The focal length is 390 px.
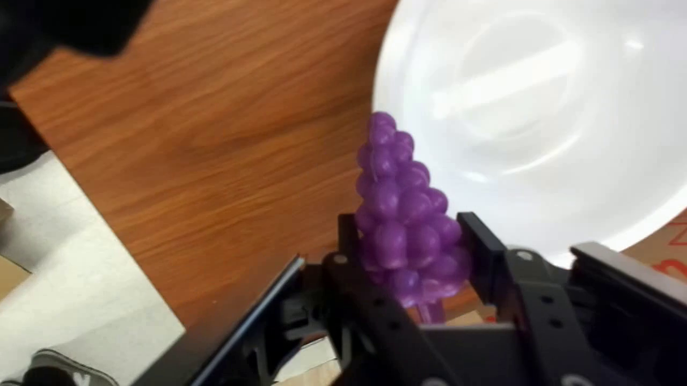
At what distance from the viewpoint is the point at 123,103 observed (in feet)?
0.777

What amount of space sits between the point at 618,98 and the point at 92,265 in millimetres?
1239

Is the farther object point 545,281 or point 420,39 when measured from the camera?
point 420,39

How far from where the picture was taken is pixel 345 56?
238 mm

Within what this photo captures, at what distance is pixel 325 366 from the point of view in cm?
32.7

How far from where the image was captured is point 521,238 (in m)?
0.243

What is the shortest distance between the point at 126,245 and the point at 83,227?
93.7 centimetres

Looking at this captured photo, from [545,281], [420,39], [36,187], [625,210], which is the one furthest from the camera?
[36,187]

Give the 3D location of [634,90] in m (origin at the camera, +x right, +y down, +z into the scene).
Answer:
(0.178, -0.064, 0.241)

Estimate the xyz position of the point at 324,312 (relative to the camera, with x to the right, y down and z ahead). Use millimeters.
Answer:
(-6, 36, 119)

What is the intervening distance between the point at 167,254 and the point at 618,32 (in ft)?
1.063

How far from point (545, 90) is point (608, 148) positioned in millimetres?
55

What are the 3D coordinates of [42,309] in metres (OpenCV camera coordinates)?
(-0.864, 0.330, 1.129)

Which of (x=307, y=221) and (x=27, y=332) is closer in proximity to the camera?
(x=307, y=221)

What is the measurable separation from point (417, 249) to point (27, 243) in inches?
49.42

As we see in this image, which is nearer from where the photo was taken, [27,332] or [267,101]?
[267,101]

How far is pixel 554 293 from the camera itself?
101 mm

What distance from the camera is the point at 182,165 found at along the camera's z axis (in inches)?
10.08

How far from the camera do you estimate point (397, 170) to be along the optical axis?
0.509 feet

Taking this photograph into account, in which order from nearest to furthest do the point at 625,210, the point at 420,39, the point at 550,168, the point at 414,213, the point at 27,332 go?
the point at 414,213 → the point at 420,39 → the point at 625,210 → the point at 550,168 → the point at 27,332

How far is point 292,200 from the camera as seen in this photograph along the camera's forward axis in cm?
27.3

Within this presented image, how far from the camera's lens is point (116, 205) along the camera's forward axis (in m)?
0.263
